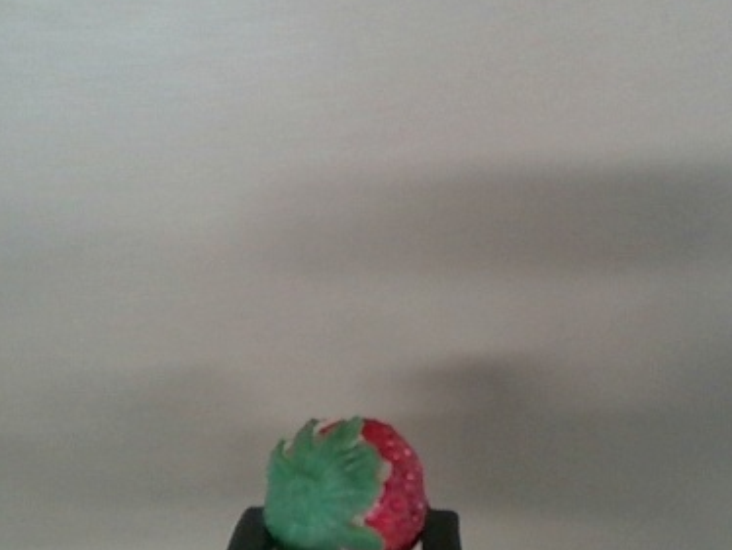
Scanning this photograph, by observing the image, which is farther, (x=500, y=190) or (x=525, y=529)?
(x=525, y=529)

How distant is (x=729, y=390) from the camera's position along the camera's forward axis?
0.738 ft

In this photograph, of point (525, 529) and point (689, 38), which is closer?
point (689, 38)

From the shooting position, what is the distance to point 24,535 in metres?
0.253

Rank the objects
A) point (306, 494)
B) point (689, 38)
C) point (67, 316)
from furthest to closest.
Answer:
point (67, 316) > point (689, 38) > point (306, 494)

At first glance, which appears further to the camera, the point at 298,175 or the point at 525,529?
the point at 525,529

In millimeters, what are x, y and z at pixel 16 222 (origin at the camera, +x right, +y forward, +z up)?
(-103, 228, 16)

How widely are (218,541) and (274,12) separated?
0.542ft

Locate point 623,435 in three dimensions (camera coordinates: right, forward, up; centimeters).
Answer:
(8.0, 23.1, -5.0)

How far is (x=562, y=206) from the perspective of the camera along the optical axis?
216 mm

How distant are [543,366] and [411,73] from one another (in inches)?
3.74

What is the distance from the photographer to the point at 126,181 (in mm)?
223

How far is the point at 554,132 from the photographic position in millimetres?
212

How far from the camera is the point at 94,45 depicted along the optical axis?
0.705ft

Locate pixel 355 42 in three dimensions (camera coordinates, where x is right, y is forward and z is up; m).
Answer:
(-0.003, 0.210, 0.064)

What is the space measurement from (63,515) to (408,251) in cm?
14.3

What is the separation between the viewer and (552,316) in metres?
0.224

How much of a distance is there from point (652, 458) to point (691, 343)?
0.039 metres

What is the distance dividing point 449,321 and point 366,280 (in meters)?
0.028

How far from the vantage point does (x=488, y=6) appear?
8.08 inches

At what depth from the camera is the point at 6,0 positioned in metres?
0.214

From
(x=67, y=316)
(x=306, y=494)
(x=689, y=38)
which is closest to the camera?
(x=306, y=494)

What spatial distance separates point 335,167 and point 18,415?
12.8cm
